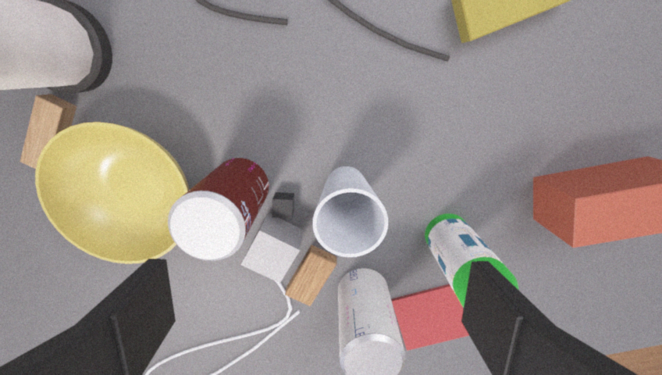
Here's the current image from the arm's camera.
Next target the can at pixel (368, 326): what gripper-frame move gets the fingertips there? right by 4.5cm, down by 16.8cm, forward by 17.7cm
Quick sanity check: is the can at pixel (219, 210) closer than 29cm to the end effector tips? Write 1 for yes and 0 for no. 1
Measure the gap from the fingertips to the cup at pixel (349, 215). 26.0cm
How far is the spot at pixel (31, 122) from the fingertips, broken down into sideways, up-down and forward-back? left by 30.9cm, up by 2.5cm, forward by 26.7cm
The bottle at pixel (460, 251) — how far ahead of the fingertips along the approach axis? 19.7cm
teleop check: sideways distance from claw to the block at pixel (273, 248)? left by 5.5cm
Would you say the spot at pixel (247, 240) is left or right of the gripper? left
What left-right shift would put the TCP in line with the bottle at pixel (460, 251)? right by 13.7cm
